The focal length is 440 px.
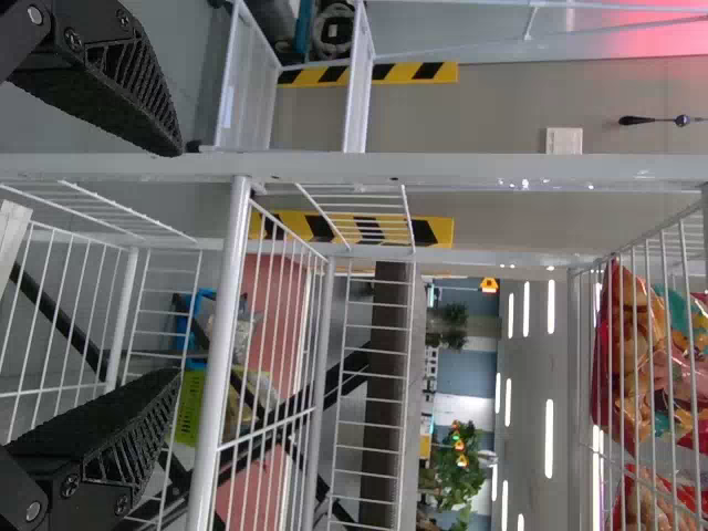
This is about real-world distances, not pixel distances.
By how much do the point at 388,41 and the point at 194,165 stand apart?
1.633 m

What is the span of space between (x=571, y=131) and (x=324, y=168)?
1478 millimetres

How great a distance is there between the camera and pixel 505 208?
1470 millimetres

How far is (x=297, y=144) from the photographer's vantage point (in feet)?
5.534

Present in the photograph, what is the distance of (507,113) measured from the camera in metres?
1.533

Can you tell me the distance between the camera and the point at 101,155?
295 millimetres

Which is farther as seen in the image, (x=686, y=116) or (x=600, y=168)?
(x=686, y=116)

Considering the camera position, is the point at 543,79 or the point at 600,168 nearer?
the point at 600,168

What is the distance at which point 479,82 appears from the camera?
158.2 cm

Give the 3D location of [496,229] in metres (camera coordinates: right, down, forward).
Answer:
(0.481, -0.107, 1.463)

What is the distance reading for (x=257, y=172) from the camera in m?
0.268

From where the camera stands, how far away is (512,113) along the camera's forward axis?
152.8cm

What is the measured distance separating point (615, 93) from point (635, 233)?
1.623 ft

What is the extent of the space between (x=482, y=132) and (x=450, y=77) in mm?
256

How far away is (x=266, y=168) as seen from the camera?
0.267 m

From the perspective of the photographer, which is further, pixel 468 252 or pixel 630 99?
pixel 630 99

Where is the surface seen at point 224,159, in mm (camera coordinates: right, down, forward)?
(-81, -64, 274)
